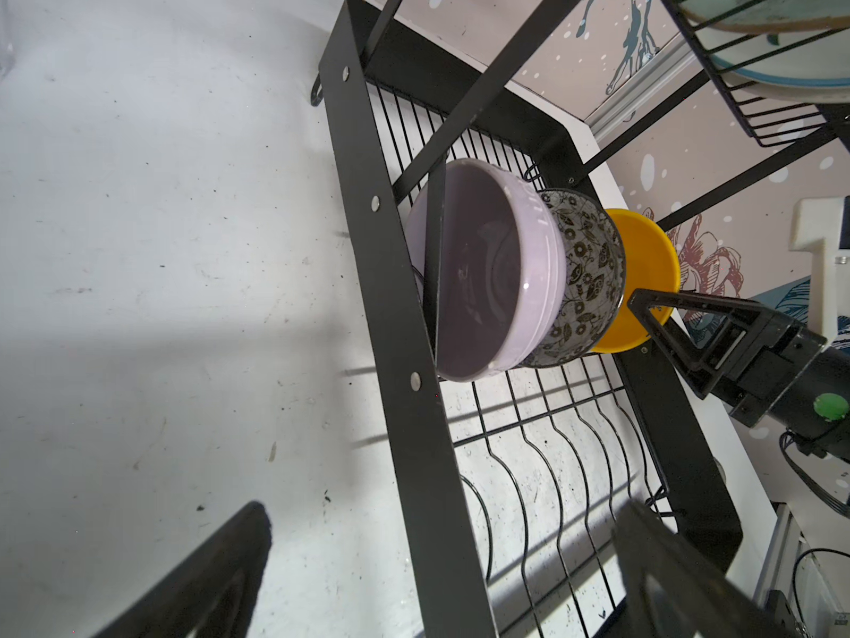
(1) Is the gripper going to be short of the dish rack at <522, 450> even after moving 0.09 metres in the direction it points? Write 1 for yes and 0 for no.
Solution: 1
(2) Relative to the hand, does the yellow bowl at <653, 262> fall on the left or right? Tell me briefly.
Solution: Easy: right.
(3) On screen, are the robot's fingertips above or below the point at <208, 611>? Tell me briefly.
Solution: The robot's fingertips appear above the point at <208, 611> in the image.
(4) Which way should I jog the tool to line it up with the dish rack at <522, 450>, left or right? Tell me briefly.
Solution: Right, no doubt.
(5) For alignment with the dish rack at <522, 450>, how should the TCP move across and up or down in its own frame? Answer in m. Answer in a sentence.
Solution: You'd move 0.063 metres to the right and 0.118 metres down.
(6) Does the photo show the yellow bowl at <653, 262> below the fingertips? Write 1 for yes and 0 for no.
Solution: 0.
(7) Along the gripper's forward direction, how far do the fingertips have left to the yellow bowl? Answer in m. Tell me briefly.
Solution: Roughly 0.217 metres.
